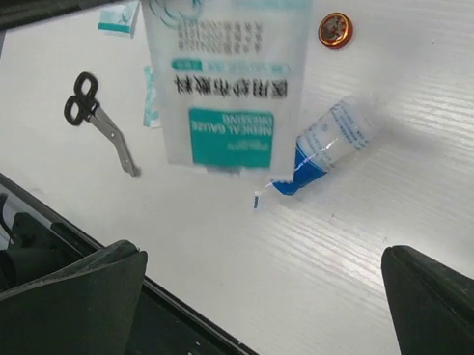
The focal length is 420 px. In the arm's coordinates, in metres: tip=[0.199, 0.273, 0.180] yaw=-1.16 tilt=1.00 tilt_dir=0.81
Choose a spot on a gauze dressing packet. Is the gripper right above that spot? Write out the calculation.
Gauze dressing packet: pixel (228, 24)
Going straight down, the gripper lands at: (390, 230)
Offset right in the picture ~ -0.008 m
Offset up in the picture ~ 0.080 m
Picture right, in the arm's axes = (cos(yaw), sin(yaw)) = (cos(-1.16), sin(-1.16)) = (0.399, -0.917)
Picture up, in the arm's axes = (-sin(yaw), cos(yaw)) = (0.917, 0.399)
Move = offset right * picture right + offset up * picture up = -0.008 * (0.399, -0.917) + 0.080 * (0.917, 0.399) = (0.070, 0.039) m
New position = tip + move = (0.199, 0.273) + (0.070, 0.039) = (0.269, 0.312) m
Distance to move = sqrt(0.070**2 + 0.039**2) = 0.080 m
Lined up (within 0.02 m)? 0.080 >= 0.02, so no
